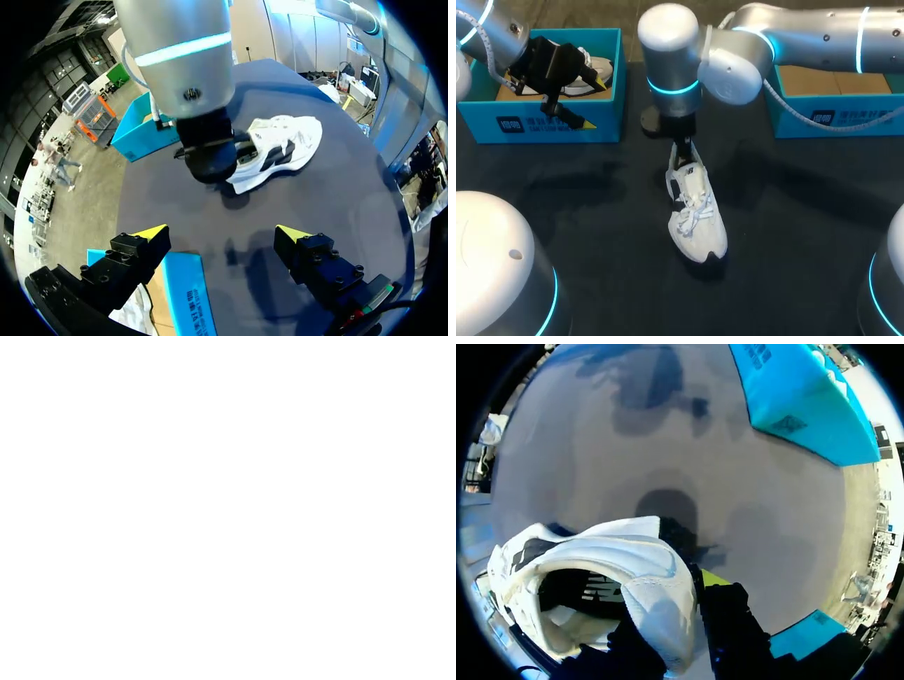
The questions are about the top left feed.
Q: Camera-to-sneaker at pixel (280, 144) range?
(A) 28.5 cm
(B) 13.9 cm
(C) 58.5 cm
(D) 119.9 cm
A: A
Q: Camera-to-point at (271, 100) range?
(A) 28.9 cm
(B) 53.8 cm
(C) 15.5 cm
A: B
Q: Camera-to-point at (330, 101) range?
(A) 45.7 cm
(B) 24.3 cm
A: A
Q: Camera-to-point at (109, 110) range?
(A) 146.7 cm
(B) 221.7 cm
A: B
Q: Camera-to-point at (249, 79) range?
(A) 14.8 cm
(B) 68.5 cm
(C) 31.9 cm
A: B
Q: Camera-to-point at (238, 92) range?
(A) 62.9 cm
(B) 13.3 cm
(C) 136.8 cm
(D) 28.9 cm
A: A
